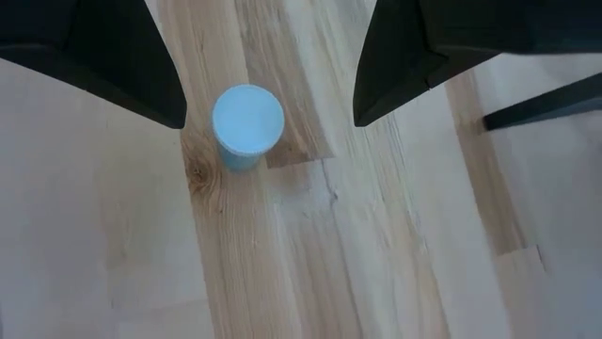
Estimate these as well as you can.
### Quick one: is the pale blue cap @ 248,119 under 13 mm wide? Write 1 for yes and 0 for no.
0

